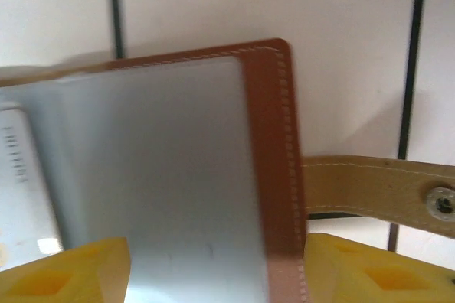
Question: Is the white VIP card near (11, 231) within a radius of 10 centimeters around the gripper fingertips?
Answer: yes

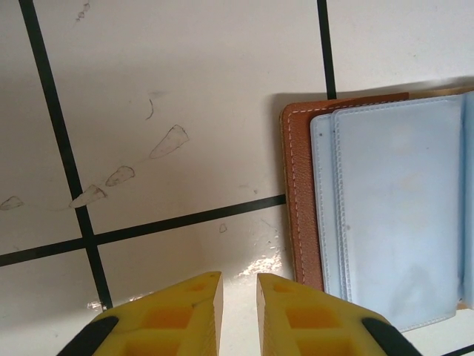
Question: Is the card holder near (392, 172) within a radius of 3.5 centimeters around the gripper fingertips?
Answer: no

